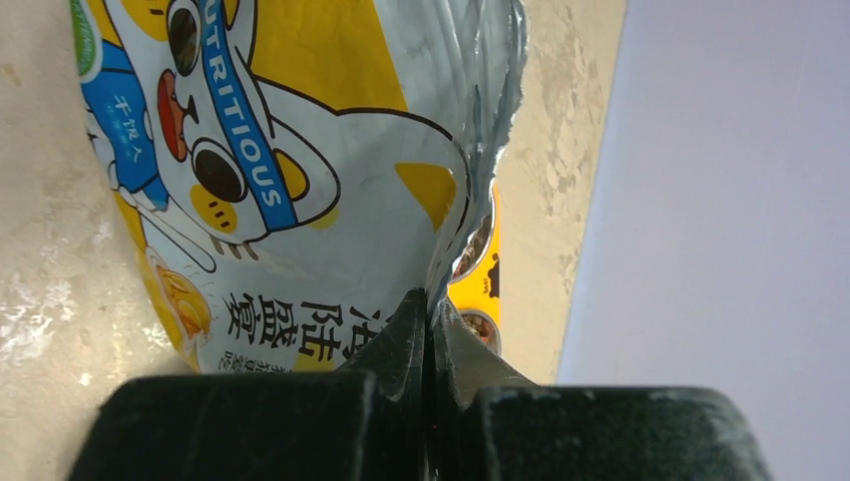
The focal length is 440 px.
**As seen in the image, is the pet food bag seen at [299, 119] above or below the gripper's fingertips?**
above

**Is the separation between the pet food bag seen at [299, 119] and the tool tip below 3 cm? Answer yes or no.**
no

